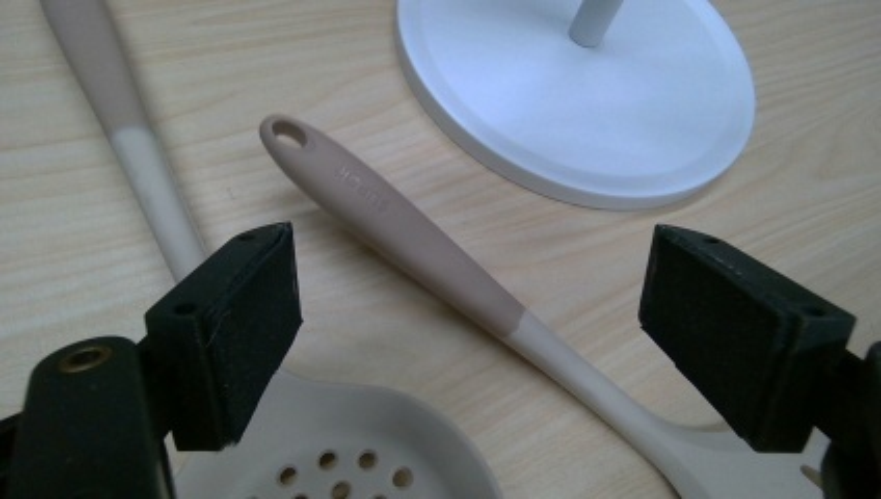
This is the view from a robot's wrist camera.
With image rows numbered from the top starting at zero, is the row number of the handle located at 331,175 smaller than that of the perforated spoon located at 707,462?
Yes.

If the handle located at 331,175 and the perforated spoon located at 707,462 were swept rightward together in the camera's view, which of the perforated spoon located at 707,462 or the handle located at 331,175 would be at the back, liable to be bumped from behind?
The handle.

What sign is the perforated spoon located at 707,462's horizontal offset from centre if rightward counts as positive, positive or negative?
Positive.

